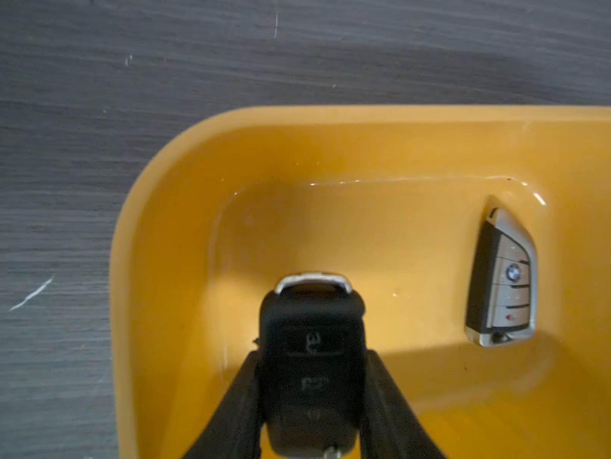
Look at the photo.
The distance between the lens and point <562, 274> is 14.9 centimetres.
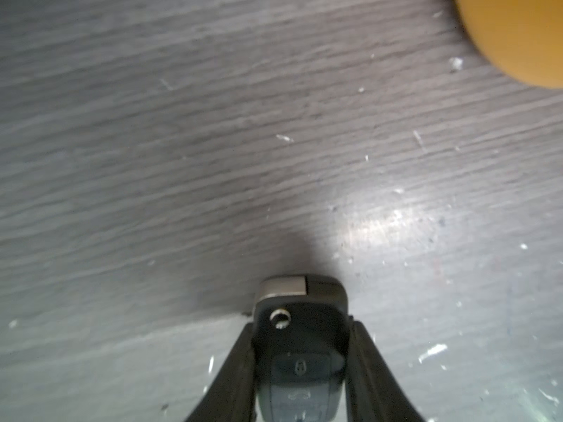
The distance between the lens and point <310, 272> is 9.8 centimetres.
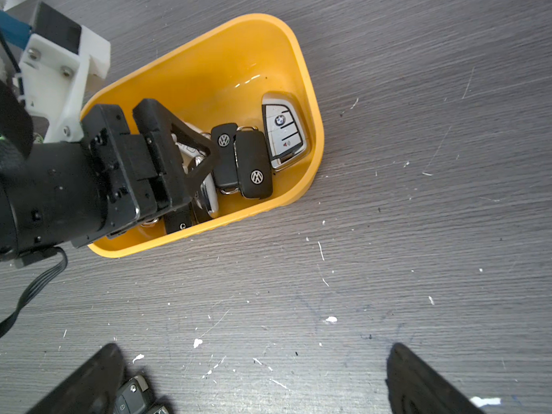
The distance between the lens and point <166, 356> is 28.5 centimetres.
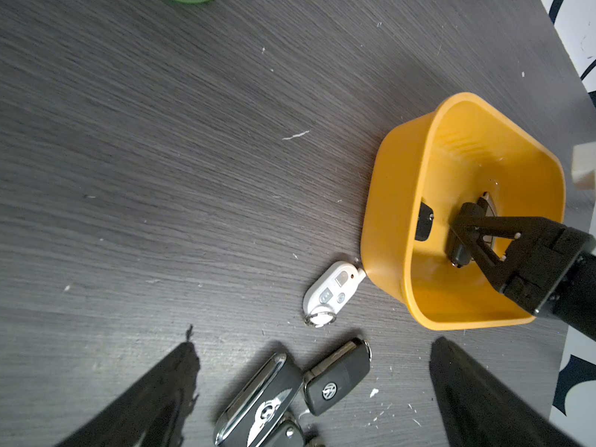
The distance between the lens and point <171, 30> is 14.7 centimetres.
